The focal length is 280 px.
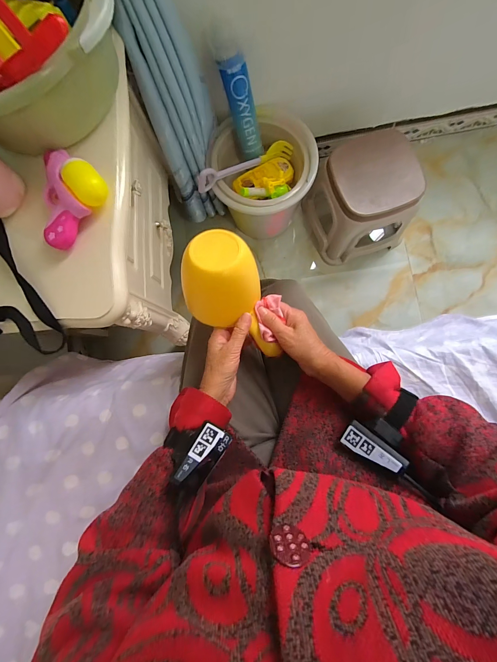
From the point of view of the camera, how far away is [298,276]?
3.355 feet

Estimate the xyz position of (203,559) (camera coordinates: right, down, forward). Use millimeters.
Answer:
(-36, 186, 228)

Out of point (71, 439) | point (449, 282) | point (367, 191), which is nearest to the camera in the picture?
point (71, 439)

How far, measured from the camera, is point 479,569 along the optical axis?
6.03 inches

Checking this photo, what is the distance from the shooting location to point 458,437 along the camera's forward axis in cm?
27.8

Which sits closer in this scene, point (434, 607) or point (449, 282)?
point (434, 607)

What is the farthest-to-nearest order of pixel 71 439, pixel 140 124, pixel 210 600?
pixel 140 124 > pixel 71 439 > pixel 210 600

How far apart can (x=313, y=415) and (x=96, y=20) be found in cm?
53.0

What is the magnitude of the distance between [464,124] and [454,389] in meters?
1.021

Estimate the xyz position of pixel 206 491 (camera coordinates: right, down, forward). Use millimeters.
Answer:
(-51, 194, 340)

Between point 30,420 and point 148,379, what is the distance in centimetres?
19.4

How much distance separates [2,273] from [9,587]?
491 millimetres

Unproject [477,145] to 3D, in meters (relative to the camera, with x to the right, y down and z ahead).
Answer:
(0.796, -0.645, 0.977)

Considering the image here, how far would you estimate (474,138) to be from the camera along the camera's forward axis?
0.969 meters

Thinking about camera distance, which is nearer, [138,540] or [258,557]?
[258,557]

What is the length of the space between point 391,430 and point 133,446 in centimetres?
38.6

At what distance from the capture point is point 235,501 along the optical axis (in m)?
0.249

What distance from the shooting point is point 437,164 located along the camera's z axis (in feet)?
3.330

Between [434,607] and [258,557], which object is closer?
[434,607]

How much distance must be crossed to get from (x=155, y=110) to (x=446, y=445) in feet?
2.486

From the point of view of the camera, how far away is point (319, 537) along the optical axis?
20.7 centimetres

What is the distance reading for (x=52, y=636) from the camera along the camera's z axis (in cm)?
21.5

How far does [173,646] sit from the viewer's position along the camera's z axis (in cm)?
16.8
